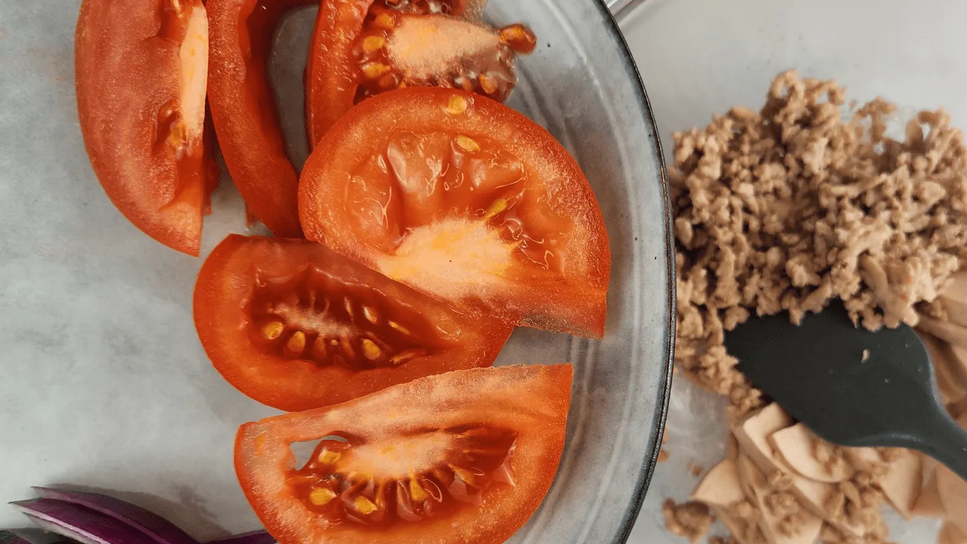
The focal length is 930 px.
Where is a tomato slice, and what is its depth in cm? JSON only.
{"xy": [410, 471], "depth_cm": 19.1}
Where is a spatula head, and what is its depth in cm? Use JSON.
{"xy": [840, 375], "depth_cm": 21.1}
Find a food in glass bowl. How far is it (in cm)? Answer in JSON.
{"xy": [893, 270], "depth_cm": 20.3}
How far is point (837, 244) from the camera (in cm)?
20.1
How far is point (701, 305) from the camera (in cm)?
21.5
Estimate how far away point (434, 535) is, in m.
0.192
